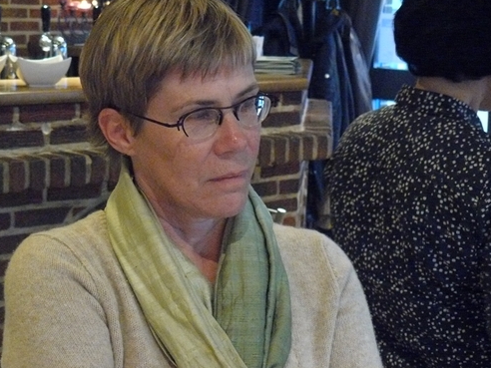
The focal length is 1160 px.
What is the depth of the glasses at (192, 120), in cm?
127.1
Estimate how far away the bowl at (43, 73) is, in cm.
355.0
